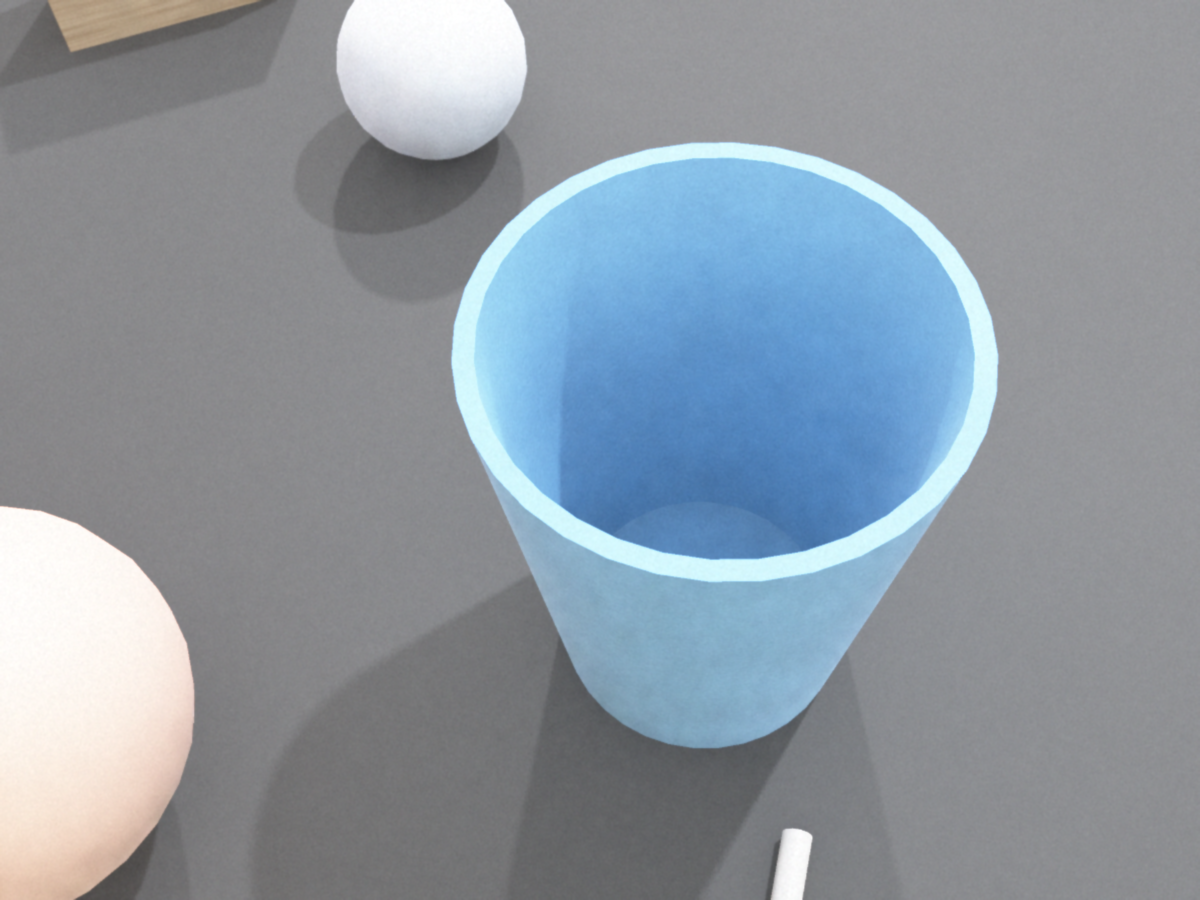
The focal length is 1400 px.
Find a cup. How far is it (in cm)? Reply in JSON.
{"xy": [720, 419], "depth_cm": 25.6}
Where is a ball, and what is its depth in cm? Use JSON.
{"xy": [431, 72], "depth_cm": 29.9}
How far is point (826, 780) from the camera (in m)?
0.25
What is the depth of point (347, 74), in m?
0.31
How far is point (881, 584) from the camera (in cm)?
19.8
